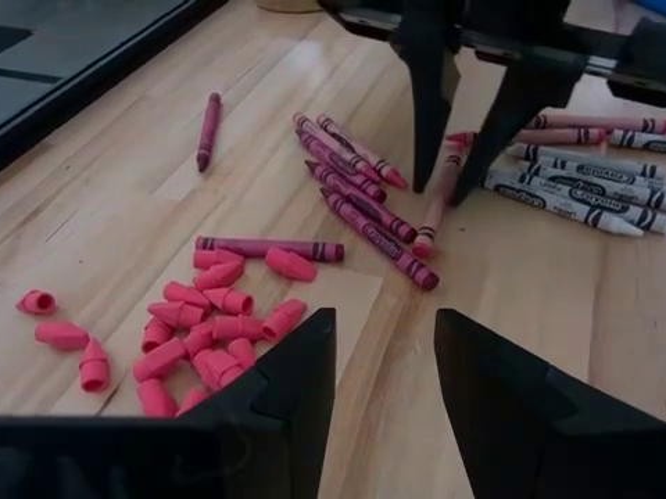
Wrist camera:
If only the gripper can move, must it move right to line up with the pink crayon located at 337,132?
no

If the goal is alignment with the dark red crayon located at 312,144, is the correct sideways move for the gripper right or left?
left

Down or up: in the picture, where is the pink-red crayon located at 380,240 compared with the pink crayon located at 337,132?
down

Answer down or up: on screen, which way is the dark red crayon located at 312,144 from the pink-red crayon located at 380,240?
up

